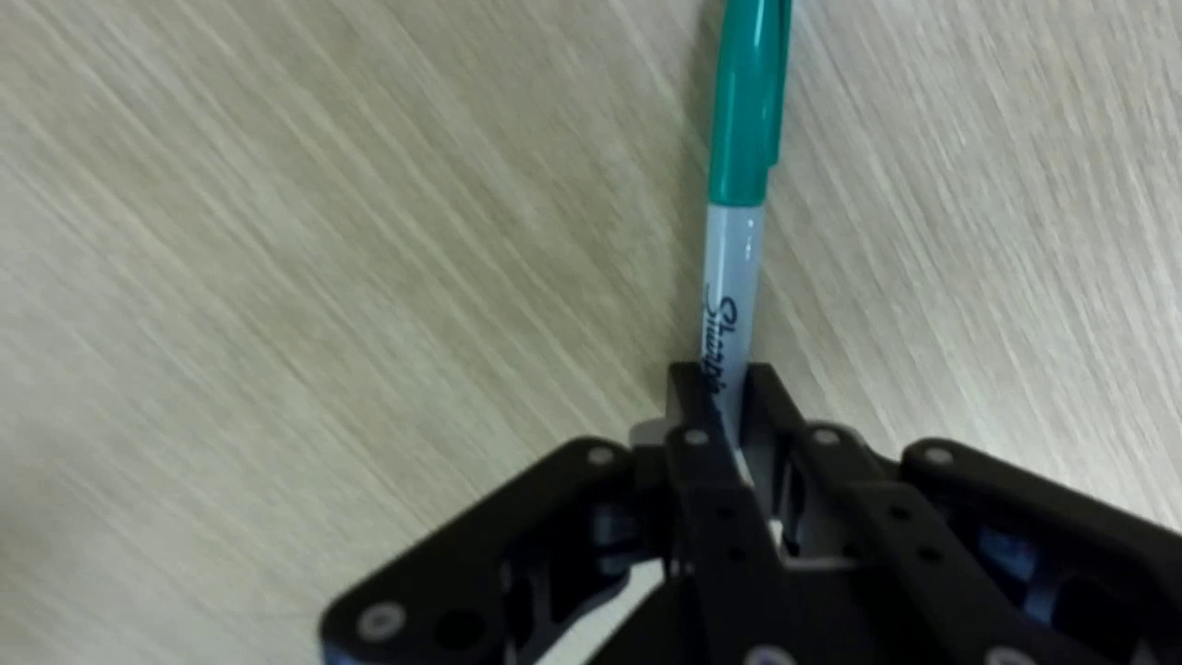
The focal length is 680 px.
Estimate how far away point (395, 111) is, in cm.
14.6
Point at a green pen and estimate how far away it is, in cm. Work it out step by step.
Location: (736, 221)
Opposite edges: (706, 218), (764, 223)
Apparent span = √((764 - 706)² + (223 - 218)²) = 58 px
Actual span ≈ 1.3 cm
Depth = focal length · actual span / apparent span = 680 · 1.3 / 58 = 15.2 cm
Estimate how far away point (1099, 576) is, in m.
0.097
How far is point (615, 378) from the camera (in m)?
0.173
